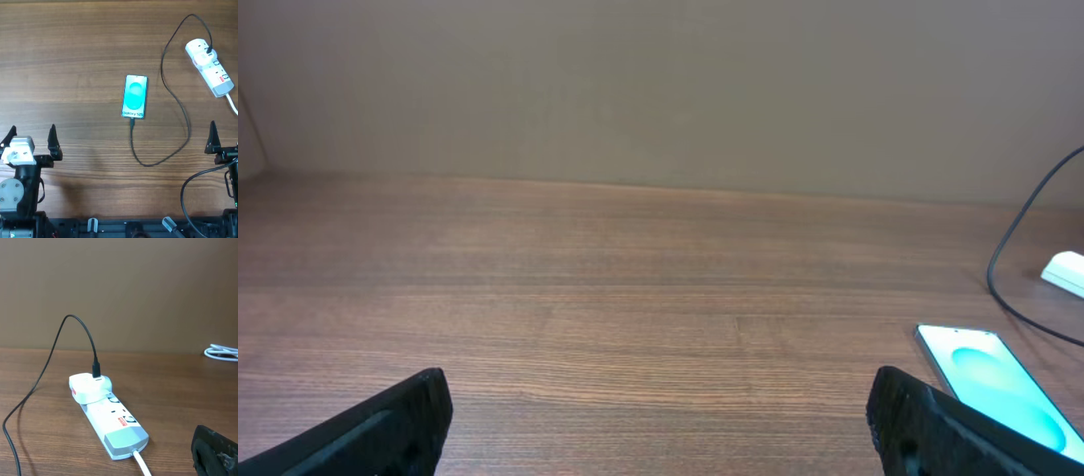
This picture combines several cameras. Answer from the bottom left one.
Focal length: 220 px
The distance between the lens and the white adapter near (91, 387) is 36.8 cm.
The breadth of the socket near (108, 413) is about 6.6 cm.
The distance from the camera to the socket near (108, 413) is 35.4 cm.
